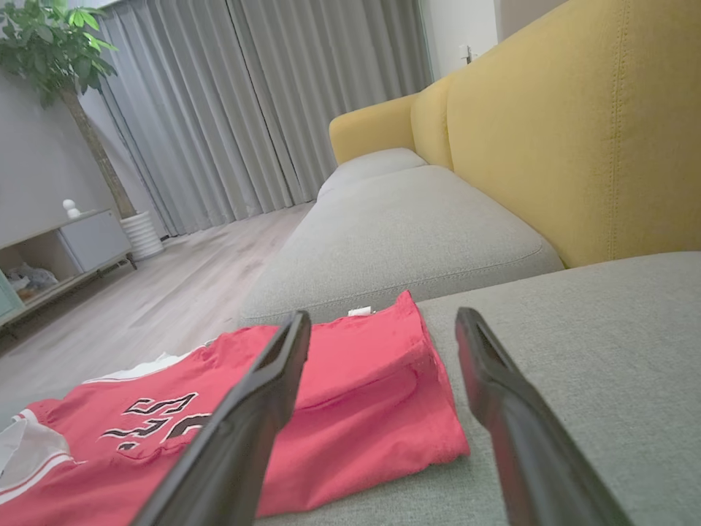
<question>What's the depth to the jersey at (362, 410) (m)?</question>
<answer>approximately 0.22 metres</answer>
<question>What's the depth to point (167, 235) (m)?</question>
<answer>approximately 3.86 metres</answer>
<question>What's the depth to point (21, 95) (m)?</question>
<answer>approximately 2.69 metres</answer>
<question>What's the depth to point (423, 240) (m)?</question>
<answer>approximately 0.62 metres</answer>
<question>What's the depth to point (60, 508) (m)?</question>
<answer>approximately 0.22 metres</answer>
